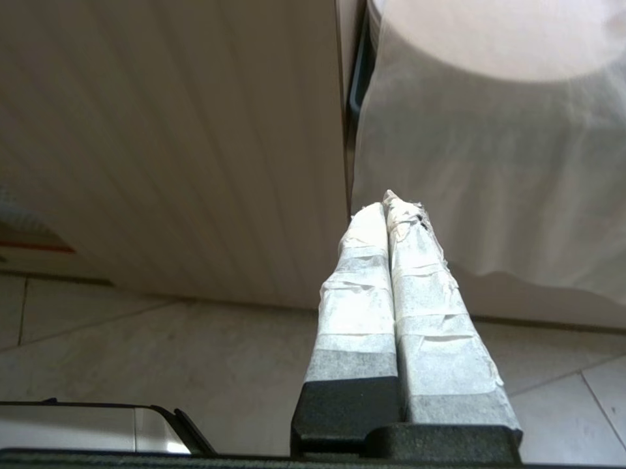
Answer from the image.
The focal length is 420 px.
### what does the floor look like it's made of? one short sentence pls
The floor seems to be made of light-coloured tiles.

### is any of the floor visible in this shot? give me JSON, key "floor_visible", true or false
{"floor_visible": true}

### What's the camera depth reading for the point at 70,77, in inches? Reply in plain English.
The point at 70,77 lies at roughly 14.4 inches from the camera.

### Please give distance of the white draped cloth @ 559,195 from the point at 147,238. (Unit: inches) Reply in plain English.
Measured point to point, the white draped cloth @ 559,195 and the point at 147,238 are 19.8 inches apart.

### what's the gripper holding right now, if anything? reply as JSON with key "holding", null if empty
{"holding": null}

### What depth would a depth sensor at the camera report for the white draped cloth @ 559,195, in inches? Reply in plain English.
In this image, the depth of the white draped cloth @ 559,195 is roughly 15.5 inches.

### How far is the point at 280,292 from me, looking through this camera, in inches? Reply in plain English.
The point at 280,292 appears at a camera distance of 26.7 inches.

